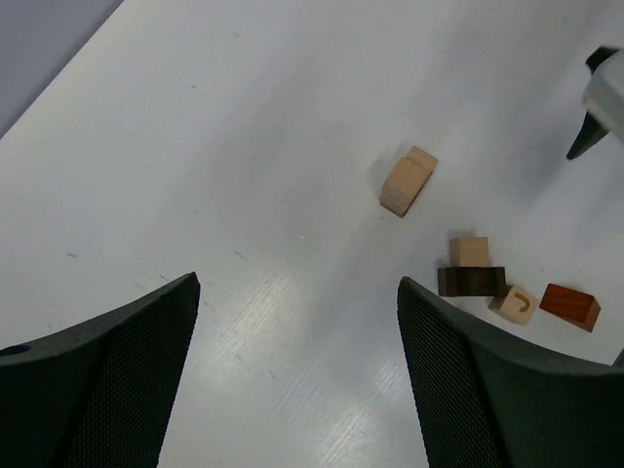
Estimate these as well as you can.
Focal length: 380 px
Let's figure out how wide the light tan cube located at x=517, y=307 is. Reply in plain English.
3.2 cm wide.
What distance is the light tan cube located at x=517, y=307 from the camera at? Reply in plain English.
Roughly 37.4 cm.
